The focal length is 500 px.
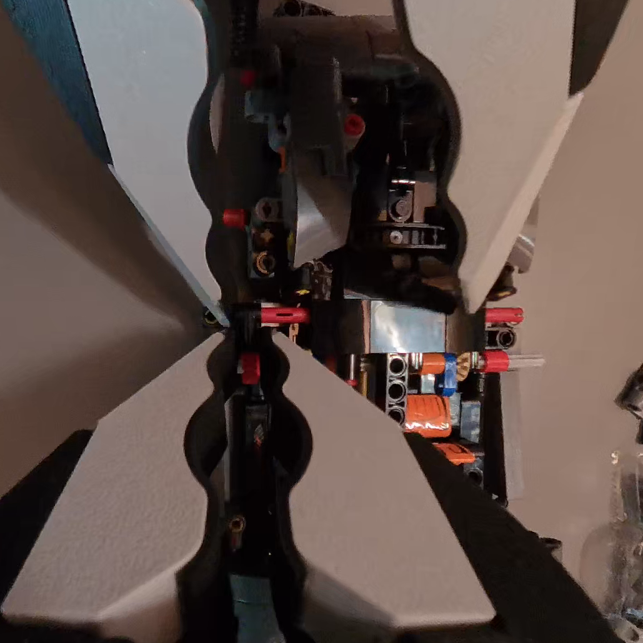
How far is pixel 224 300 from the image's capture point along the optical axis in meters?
0.14

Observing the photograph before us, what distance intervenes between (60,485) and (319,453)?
0.144ft

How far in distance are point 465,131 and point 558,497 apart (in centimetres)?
17.3

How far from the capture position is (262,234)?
158 mm

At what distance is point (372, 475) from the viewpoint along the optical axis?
84 mm

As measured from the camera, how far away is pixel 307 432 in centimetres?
9.3

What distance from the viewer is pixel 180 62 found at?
3.88 inches

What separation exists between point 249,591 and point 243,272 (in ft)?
0.32

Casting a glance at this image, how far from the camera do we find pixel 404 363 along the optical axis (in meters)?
0.16

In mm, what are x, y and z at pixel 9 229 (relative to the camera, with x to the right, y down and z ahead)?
(-107, -31, 163)

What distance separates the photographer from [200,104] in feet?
0.35

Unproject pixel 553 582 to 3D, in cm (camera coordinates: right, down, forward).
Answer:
(3.1, 3.6, 6.9)

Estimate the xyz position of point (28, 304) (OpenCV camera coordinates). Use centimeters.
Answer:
(-10.2, -0.6, 16.4)

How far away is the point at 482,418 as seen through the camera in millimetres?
179

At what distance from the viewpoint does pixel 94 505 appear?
0.233ft
